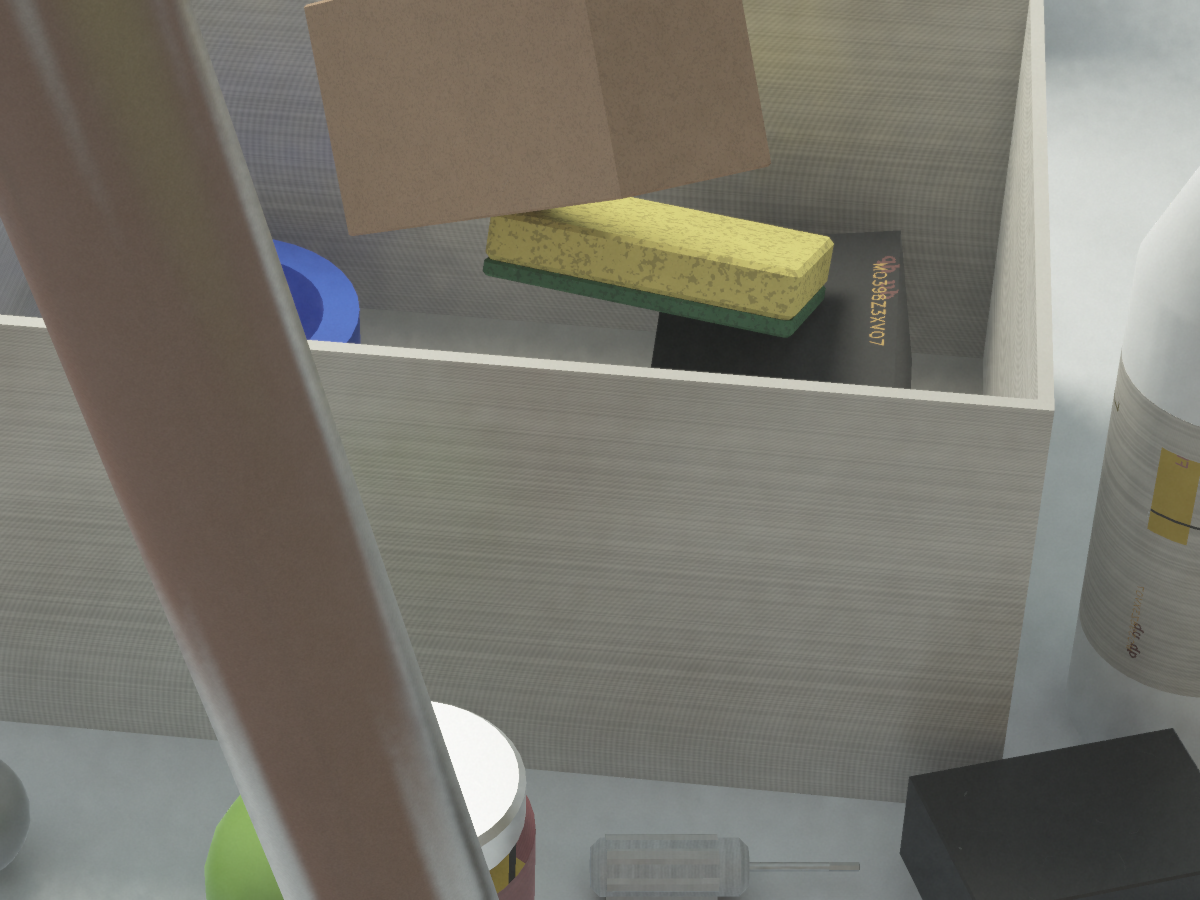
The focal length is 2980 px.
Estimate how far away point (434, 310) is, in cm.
121.6
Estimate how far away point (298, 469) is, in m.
0.590
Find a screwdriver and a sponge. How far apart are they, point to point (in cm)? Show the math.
Screwdriver: pixel (681, 867), depth ≈ 95.6 cm
Sponge: pixel (666, 261), depth ≈ 104.5 cm
Gap in the image plane ≈ 20.0 cm
Depth gap = 104.5 - 95.6 = 8.9 cm
Distance = √(gap in the image plane² + depth gap²) = √(20.0² + 8.9²) = 21.9 cm
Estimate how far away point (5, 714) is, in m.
1.024
